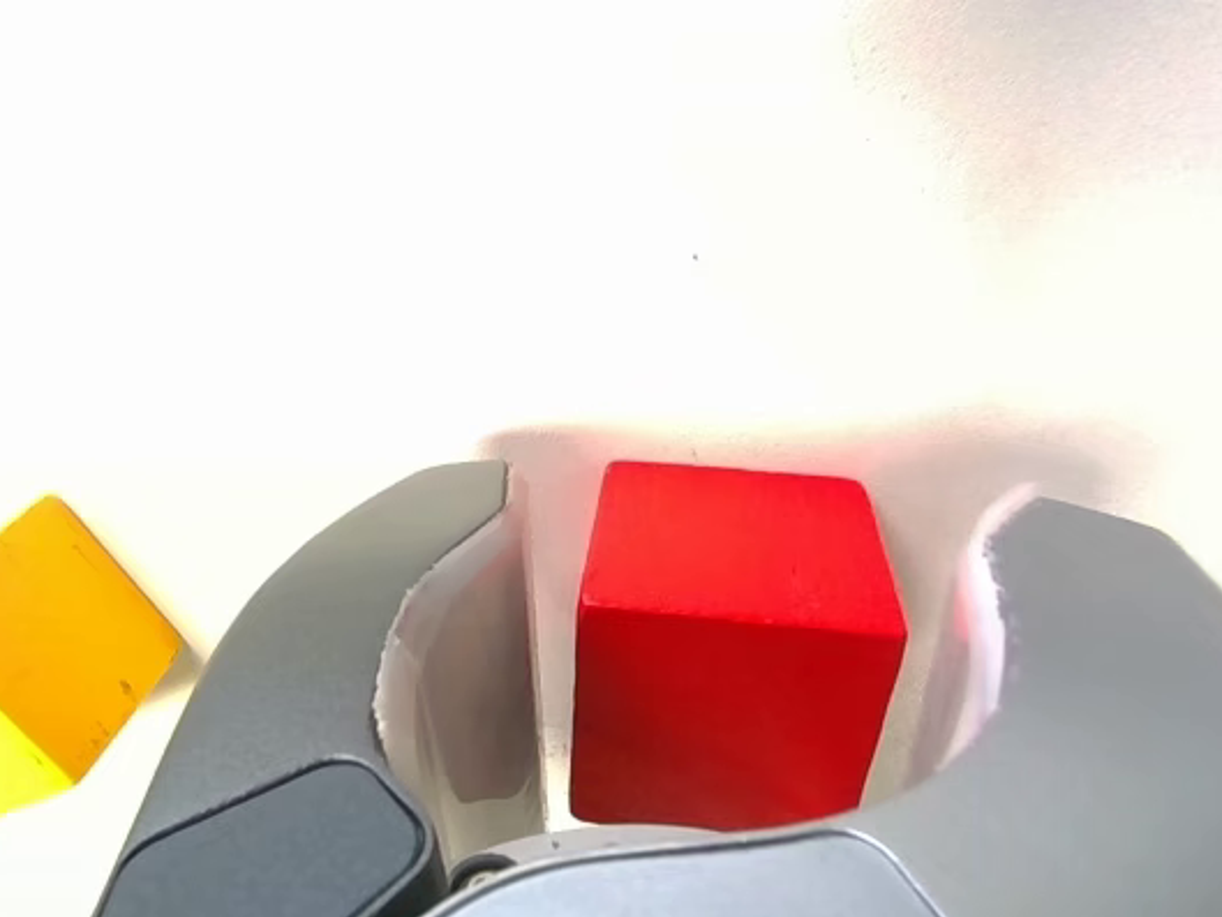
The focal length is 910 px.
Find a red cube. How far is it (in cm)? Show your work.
Location: (738, 622)
Edges: (579, 639), (899, 659)
Apparent size = sqrt((899 - 579)^2 + (659 - 639)^2) = 321 px
True size ≈ 3.9 cm
Depth = focal length * true size / apparent size = 910 * 3.9 / 321 = 11.1 cm
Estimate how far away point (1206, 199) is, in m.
0.113
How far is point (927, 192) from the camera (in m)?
0.118
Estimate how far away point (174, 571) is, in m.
0.176
